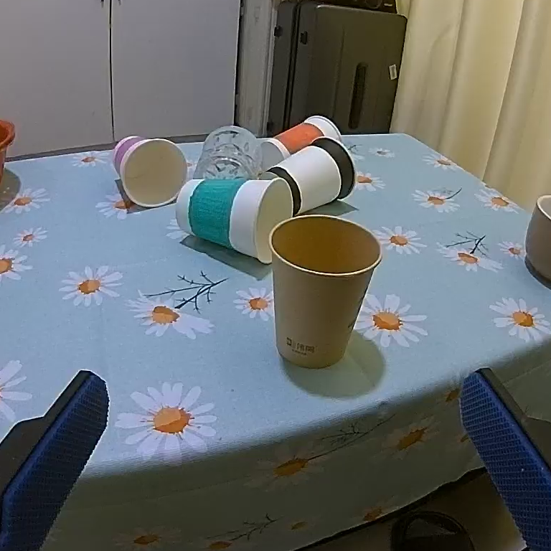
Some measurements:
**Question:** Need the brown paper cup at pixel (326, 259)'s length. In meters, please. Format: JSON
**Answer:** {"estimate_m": 0.100}

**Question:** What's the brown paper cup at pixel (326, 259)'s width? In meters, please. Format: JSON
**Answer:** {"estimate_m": 0.056}

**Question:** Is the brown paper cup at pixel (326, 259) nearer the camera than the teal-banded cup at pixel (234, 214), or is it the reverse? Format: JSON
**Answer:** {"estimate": "brown paper cup"}

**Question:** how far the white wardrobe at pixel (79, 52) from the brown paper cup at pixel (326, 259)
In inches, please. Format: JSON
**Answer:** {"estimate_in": 61.3}

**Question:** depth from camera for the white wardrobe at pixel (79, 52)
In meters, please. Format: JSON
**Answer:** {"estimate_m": 1.406}

